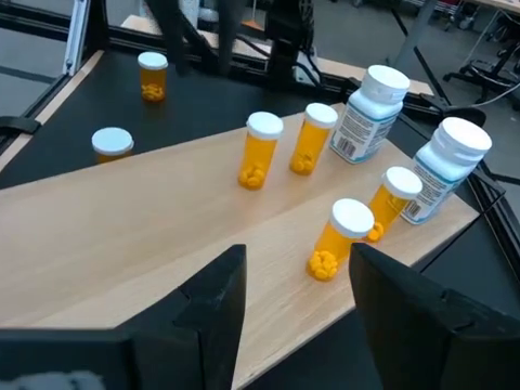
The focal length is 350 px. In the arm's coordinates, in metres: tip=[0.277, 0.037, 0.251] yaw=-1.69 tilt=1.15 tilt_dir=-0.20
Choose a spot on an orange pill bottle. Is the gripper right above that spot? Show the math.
Orange pill bottle: pixel (350, 223)
Where the gripper would land: (245, 378)
Error right in the image ~ 0.051 m
Error up in the image ~ 0.069 m
Image right, in the arm's axes = (cos(yaw), sin(yaw)) = (cos(-1.69), sin(-1.69)) = (-0.119, -0.993)
Image up, in the arm's axes = (-sin(yaw), cos(yaw)) = (0.993, -0.119)
Move = error right * image right + error up * image up = 0.051 * (-0.119, -0.993) + 0.069 * (0.993, -0.119) = (0.062, -0.059) m
New position = tip + move = (0.277, 0.037) + (0.062, -0.059) = (0.339, -0.022) m
Distance to move = sqrt(0.062**2 + (-0.059)**2) = 0.086 m
Lined up (within 0.02 m)? 0.086 >= 0.02, so no
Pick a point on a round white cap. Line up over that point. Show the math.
Round white cap: pixel (112, 140)
Where the gripper would land: (245, 378)
Error right in the image ~ -0.160 m
Error up in the image ~ 0.277 m
Image right, in the arm's axes = (cos(yaw), sin(yaw)) = (cos(-1.69), sin(-1.69)) = (-0.119, -0.993)
Image up, in the arm's axes = (-sin(yaw), cos(yaw)) = (0.993, -0.119)
Move = error right * image right + error up * image up = -0.160 * (-0.119, -0.993) + 0.277 * (0.993, -0.119) = (0.294, 0.126) m
New position = tip + move = (0.277, 0.037) + (0.294, 0.126) = (0.571, 0.163) m
Distance to move = sqrt(0.294**2 + 0.126**2) = 0.320 m
Already lined up (within 0.02 m)? 0.320 >= 0.02, so no
